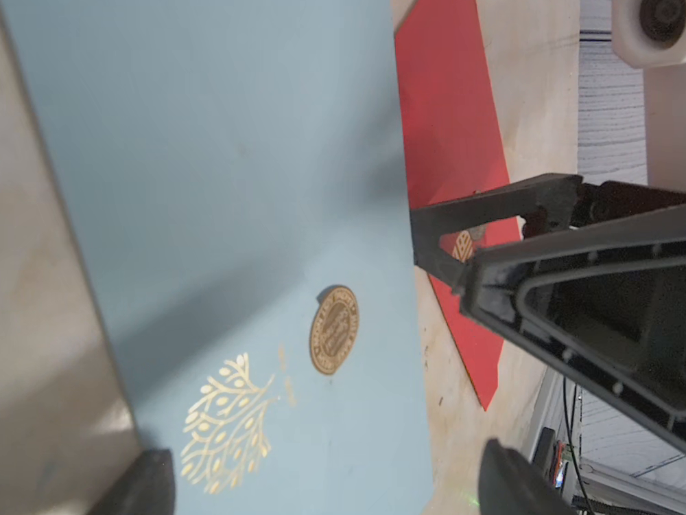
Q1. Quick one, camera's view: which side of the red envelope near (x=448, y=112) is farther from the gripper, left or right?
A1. right

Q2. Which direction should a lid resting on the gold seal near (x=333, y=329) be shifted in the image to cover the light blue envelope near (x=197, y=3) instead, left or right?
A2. left

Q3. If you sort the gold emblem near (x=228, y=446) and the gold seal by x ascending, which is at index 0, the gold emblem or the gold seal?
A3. the gold emblem

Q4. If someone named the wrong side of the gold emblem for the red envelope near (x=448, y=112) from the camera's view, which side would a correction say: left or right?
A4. right

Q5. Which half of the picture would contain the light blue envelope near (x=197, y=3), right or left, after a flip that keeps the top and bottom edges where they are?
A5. right

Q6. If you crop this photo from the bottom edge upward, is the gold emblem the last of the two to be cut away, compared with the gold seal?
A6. no

